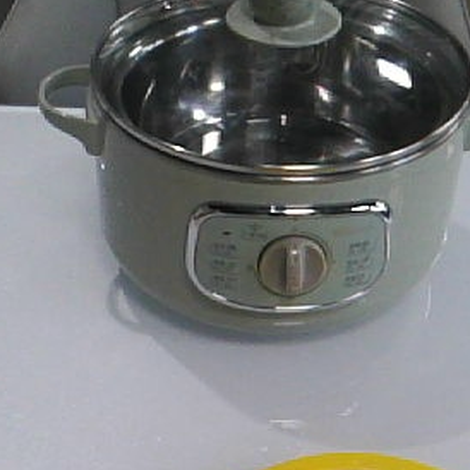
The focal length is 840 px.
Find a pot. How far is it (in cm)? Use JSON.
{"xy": [251, 218], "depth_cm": 47.2}
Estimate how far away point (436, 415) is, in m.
0.528
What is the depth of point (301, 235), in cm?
47.7
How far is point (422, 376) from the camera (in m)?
0.551
